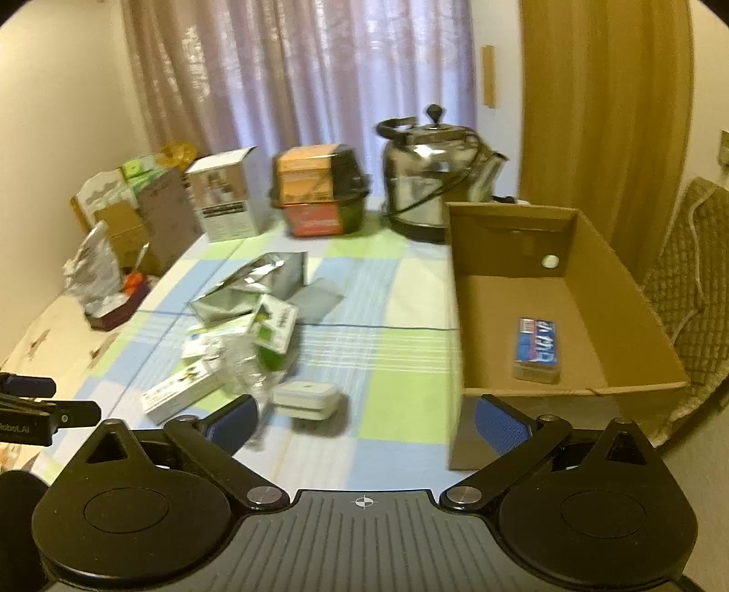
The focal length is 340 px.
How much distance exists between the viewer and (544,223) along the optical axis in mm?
444

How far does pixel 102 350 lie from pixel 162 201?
0.675 m

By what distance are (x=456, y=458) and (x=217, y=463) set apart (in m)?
0.265

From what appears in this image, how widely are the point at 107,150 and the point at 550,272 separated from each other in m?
2.196

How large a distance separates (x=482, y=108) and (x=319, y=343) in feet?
3.818

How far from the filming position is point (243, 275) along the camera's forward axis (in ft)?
1.561

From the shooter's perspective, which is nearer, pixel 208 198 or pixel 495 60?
pixel 208 198

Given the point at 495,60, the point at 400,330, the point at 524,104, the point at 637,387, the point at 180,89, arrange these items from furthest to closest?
1. the point at 180,89
2. the point at 495,60
3. the point at 524,104
4. the point at 400,330
5. the point at 637,387

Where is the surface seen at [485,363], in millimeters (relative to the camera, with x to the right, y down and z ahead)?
(149, 58, 398)

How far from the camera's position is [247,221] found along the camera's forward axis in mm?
694

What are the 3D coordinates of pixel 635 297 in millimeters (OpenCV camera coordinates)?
(290, -20, 280)

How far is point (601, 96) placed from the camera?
20.14 inches

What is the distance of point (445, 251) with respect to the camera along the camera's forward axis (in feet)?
1.954

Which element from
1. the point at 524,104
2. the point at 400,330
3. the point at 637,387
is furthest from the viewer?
the point at 524,104

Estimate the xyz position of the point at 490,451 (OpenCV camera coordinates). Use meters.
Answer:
(0.109, 0.117, 0.265)

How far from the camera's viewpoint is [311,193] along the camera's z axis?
0.599 meters

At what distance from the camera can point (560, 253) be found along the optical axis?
474mm

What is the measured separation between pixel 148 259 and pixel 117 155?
0.988 meters

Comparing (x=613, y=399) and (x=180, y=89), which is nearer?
(x=613, y=399)

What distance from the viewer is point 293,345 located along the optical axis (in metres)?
0.461

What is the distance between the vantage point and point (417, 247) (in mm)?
613

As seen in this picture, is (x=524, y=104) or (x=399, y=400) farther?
(x=524, y=104)

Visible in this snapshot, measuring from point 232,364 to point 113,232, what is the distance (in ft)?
3.896
